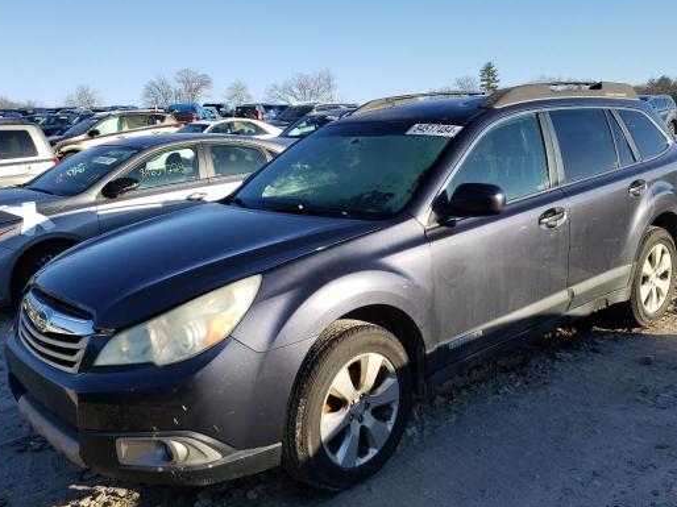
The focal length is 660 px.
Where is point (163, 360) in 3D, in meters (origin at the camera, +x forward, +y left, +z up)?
(2.57, 0.68, -0.42)

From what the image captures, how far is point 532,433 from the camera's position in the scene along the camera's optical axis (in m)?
3.48

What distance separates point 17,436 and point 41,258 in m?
2.69

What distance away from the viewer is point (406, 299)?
315 centimetres

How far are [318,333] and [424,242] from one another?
0.82 metres

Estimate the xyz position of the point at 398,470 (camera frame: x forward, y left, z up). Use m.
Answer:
(3.18, -0.29, -1.07)

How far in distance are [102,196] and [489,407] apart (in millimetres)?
4401

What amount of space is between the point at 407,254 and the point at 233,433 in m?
1.20

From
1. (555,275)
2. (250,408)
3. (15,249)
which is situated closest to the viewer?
(250,408)

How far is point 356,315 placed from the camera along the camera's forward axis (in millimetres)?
3078

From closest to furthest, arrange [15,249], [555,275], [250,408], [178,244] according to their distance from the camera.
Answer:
[250,408] < [178,244] < [555,275] < [15,249]

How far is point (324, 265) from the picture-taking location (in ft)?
9.66

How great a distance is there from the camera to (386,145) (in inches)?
154

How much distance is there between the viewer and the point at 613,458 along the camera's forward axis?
124 inches

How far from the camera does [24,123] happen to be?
9.84 meters

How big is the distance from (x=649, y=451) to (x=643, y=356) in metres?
1.38

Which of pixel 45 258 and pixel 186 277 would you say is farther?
pixel 45 258

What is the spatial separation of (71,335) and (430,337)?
1.67 meters

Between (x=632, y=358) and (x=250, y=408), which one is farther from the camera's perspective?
(x=632, y=358)

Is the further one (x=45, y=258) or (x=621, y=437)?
(x=45, y=258)

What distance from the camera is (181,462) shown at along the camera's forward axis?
2.58 m

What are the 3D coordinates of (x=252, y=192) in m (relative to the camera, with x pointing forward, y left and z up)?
(4.27, 0.56, 0.39)

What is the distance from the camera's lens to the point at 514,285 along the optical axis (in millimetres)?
3721
